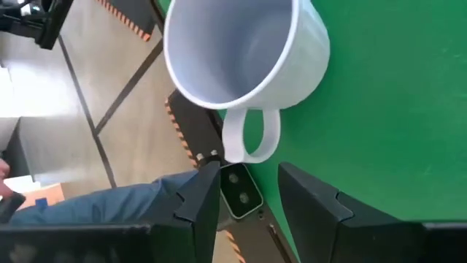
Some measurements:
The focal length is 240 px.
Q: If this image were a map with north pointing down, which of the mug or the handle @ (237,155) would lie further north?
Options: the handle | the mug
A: the handle
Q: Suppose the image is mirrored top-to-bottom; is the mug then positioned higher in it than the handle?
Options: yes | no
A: no
